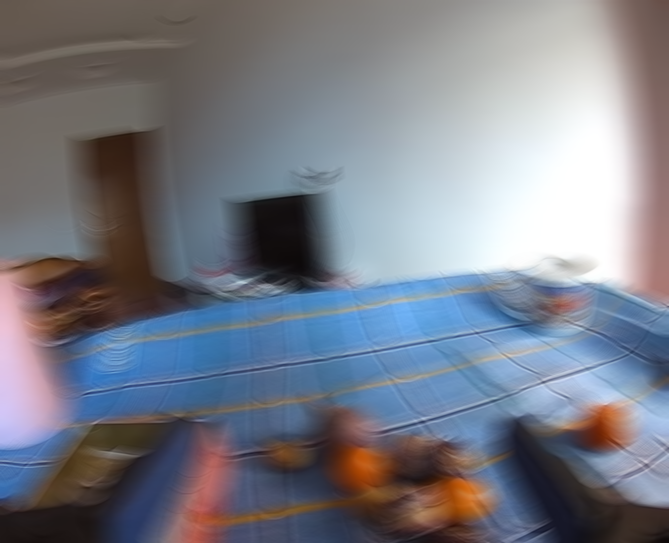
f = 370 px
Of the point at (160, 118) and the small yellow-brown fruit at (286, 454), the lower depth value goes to the small yellow-brown fruit at (286, 454).
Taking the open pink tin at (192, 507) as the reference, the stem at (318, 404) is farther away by 4.0 in.
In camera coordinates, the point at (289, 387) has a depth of 15.8 in.
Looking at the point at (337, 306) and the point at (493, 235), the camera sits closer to the point at (337, 306).
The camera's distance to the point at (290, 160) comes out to 81.0 in.
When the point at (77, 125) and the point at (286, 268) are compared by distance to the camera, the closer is the point at (286, 268).
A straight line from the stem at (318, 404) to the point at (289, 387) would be 5.0 in long.
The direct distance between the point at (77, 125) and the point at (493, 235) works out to 173.7 in.
